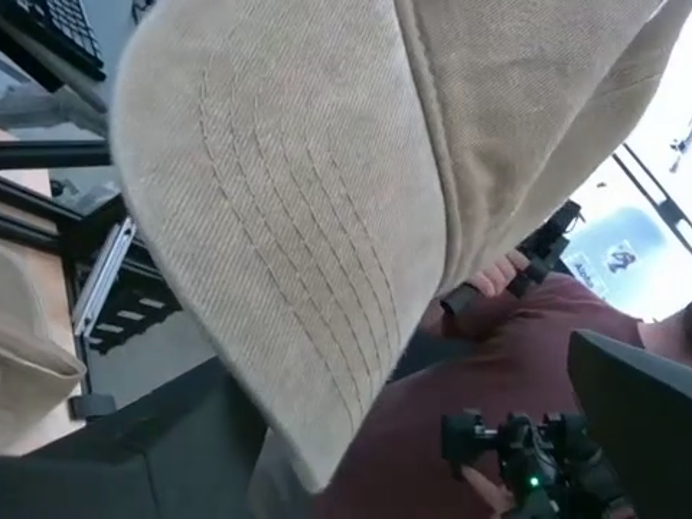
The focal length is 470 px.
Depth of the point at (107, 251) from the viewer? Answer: 594mm
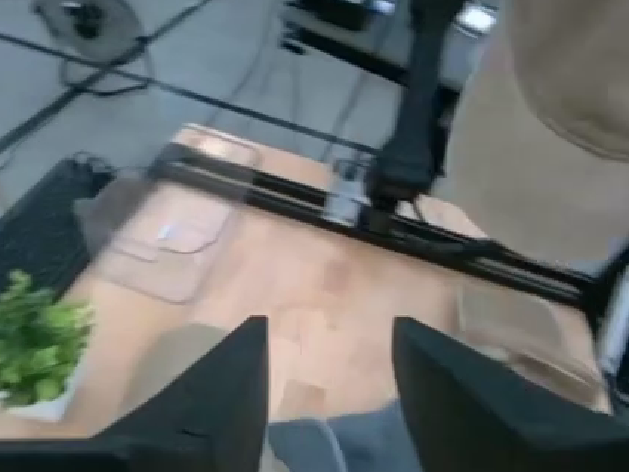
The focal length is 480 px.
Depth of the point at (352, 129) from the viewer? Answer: 2857mm
